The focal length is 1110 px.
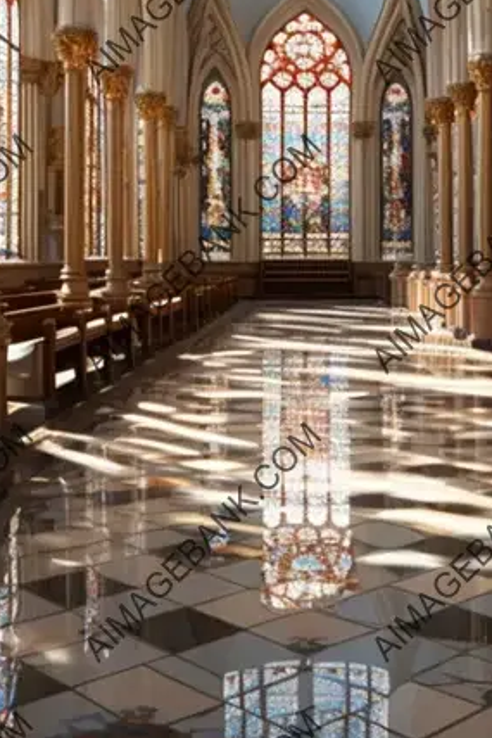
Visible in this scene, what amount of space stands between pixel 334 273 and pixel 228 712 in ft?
106

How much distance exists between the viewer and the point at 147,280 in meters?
21.5

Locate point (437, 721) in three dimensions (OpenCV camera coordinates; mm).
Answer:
(637, 1157, 3800)

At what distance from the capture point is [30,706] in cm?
398

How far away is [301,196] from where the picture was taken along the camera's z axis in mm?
36400

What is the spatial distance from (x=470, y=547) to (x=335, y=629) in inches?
59.3

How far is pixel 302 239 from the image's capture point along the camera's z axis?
36455 mm

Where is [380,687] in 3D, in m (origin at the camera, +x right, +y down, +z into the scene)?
(0.48, 1.12, 4.08)

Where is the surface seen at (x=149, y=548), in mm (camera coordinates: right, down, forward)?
(-504, 933, 6014)

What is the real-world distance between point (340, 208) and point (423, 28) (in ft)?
21.8

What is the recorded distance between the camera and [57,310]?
1277 cm

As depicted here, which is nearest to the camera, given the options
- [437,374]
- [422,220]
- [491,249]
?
[437,374]

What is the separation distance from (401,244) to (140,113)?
41.4 feet

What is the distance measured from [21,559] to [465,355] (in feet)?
40.0

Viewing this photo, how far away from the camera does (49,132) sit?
23.1 m

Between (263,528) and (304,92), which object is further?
(304,92)

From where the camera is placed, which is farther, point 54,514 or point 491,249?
point 491,249

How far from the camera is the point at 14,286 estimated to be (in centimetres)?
2018

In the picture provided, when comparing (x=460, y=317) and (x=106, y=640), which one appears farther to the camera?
(x=460, y=317)

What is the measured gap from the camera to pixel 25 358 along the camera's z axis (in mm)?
10725

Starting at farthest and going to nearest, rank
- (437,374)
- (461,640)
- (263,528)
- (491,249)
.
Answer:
(491,249) → (437,374) → (263,528) → (461,640)

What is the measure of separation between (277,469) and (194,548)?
7.21 ft

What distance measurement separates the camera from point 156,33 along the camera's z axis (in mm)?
26045
